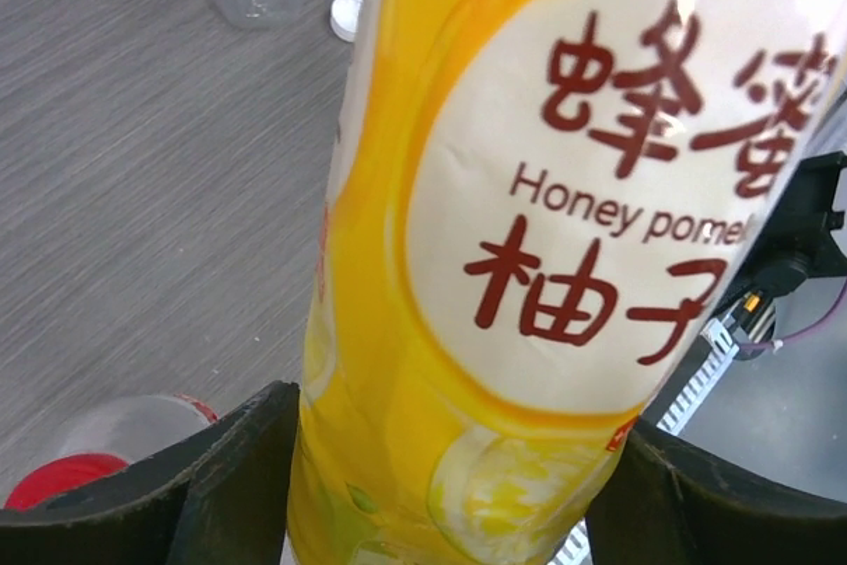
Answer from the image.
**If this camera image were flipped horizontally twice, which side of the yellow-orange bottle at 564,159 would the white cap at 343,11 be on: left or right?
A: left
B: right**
A

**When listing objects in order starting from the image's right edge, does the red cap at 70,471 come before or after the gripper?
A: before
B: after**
B

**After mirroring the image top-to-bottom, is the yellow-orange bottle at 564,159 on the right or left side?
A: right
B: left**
A

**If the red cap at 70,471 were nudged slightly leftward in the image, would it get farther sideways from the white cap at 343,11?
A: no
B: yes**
B

